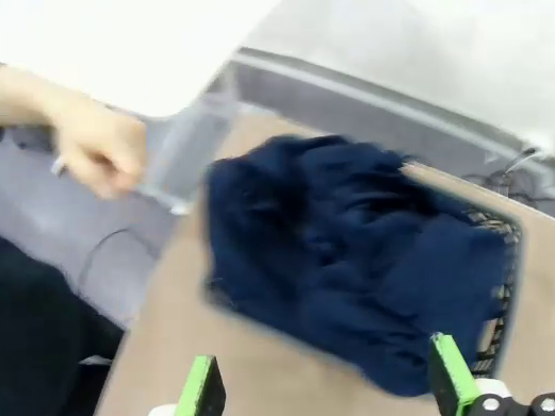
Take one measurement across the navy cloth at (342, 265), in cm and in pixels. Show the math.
Real size ≈ 20.3 cm
Opposite edges: (302, 341), (400, 157)
Apparent size = √((400 − 302)² + (341 − 157)²) = 208 px
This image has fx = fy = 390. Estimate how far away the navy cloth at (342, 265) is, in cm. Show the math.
Depth = focal length × real size ÷ apparent size = 390 × 20.3 ÷ 208 = 38.1 cm
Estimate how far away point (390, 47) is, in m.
1.474
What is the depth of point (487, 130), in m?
1.643
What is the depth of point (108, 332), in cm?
79.1
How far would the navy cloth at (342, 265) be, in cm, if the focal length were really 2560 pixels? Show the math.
Depth = focal length × real size ÷ apparent size = 2560 × 20.3 ÷ 208 = 249.8 cm
